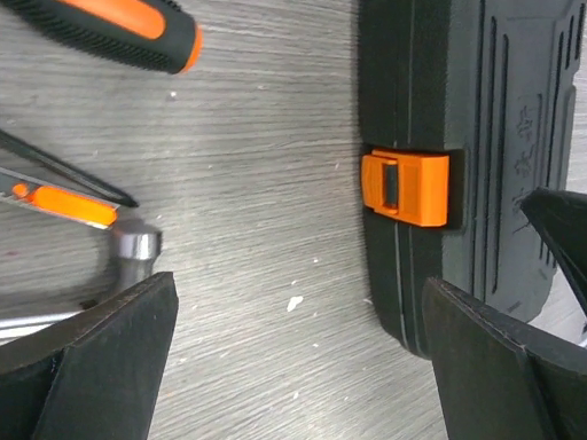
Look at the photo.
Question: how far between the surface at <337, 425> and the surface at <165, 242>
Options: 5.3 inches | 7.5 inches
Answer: 7.5 inches

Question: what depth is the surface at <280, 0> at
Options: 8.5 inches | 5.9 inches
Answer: 8.5 inches

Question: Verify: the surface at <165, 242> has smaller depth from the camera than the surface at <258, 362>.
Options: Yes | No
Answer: Yes

